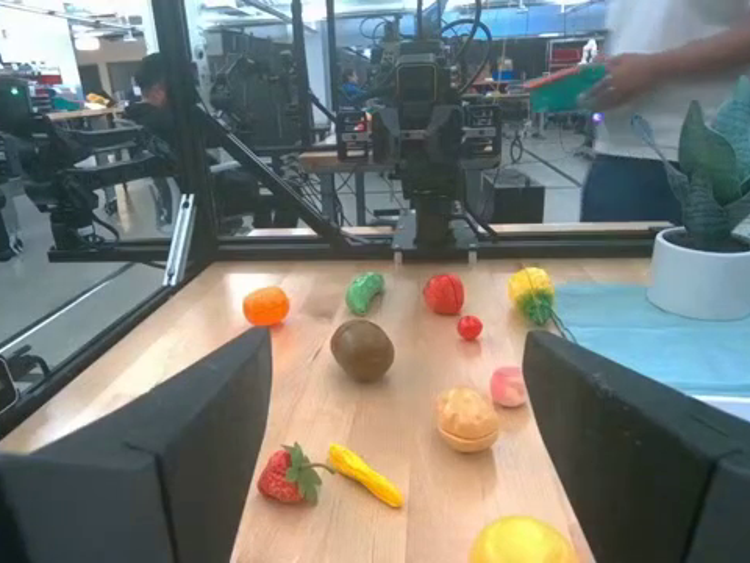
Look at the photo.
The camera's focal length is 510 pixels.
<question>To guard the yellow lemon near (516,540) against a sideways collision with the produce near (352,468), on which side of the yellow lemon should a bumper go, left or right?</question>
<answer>left</answer>
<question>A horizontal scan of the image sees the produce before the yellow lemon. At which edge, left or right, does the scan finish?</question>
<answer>right</answer>
